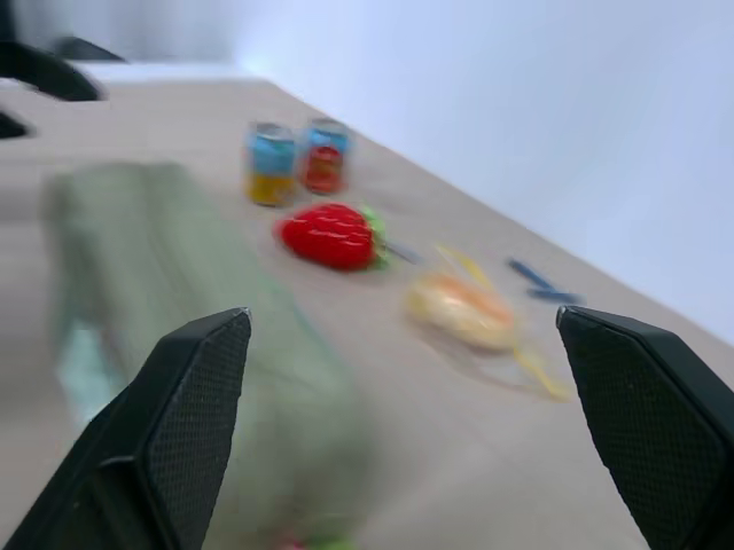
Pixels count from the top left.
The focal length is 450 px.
Which is nearer to the camera, would you say: the spot at pixel x=443, y=288 or the spot at pixel x=340, y=141?
(A) the spot at pixel x=443, y=288 (B) the spot at pixel x=340, y=141
A
How far off is the spot at pixel x=673, y=386 from the spot at pixel x=340, y=141?
(A) 57.5 centimeters (B) 15.3 centimeters (C) 7.9 centimeters (D) 29.7 centimeters
A
Find the depth of the spot at pixel x=564, y=322.
(A) 14.1 centimeters (B) 7.1 centimeters (C) 19.8 centimeters (D) 10.0 centimeters
D
From where the camera stands, is the spot at pixel x=590, y=376 or the spot at pixel x=673, y=386 closer?
(A) the spot at pixel x=673, y=386 (B) the spot at pixel x=590, y=376
A
